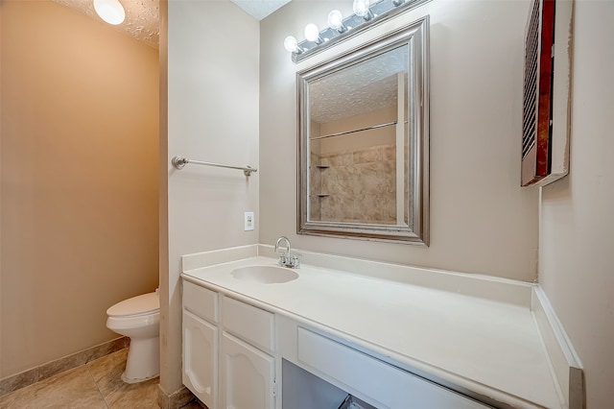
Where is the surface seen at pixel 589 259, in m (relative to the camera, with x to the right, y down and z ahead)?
(0.49, 0.10, 0.44)

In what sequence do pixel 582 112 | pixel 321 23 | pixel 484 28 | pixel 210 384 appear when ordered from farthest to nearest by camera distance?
pixel 321 23 → pixel 210 384 → pixel 484 28 → pixel 582 112

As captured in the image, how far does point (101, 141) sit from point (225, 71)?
1.10 metres

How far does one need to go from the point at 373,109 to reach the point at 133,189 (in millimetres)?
1924

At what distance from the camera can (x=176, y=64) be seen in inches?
54.2

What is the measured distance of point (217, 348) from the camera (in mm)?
1189

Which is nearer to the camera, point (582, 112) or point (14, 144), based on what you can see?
point (582, 112)

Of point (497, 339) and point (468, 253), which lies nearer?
point (497, 339)

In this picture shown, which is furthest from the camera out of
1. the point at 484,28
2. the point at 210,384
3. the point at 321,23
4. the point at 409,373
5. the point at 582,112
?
the point at 321,23

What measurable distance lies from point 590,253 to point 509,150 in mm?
642

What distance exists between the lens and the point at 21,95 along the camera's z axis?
5.00 ft

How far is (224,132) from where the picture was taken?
160 cm

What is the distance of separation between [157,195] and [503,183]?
2.36 m

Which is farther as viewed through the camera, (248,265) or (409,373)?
(248,265)

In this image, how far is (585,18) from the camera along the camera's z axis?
0.46 m

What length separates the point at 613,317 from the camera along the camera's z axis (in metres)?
0.35

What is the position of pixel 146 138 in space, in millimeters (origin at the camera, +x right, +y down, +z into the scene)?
(-1340, -548, 2094)

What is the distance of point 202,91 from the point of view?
1.50 metres

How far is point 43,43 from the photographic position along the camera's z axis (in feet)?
5.27

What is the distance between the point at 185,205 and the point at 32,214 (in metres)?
1.05

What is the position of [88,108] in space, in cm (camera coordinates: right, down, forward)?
(-156, -69, 179)

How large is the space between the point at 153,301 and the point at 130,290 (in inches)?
18.5

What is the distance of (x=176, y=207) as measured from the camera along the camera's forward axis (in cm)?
137
